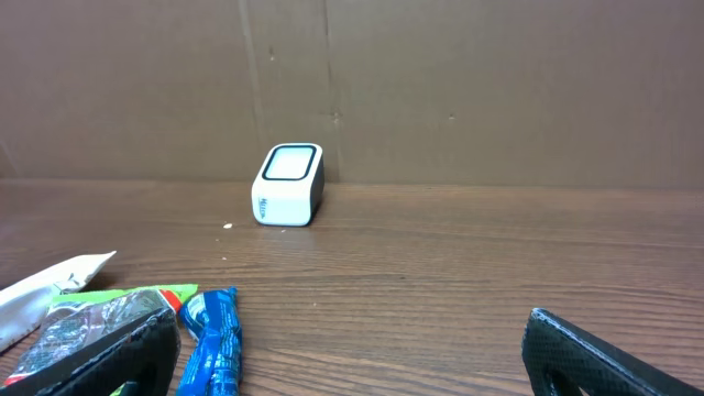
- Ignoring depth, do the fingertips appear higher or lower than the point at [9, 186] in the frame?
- lower
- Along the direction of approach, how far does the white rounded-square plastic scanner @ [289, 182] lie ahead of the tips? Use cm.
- approx. 40.6 cm
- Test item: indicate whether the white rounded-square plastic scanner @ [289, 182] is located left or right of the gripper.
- left
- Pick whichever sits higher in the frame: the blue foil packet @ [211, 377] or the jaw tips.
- the jaw tips
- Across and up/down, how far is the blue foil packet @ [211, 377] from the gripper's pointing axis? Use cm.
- left by 9.8 cm, down by 15.2 cm
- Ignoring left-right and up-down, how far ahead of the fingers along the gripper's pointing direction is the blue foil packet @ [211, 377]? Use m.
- approx. 0.104 m
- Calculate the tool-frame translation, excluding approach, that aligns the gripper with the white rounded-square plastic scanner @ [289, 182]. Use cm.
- left by 8.8 cm, down by 12.4 cm
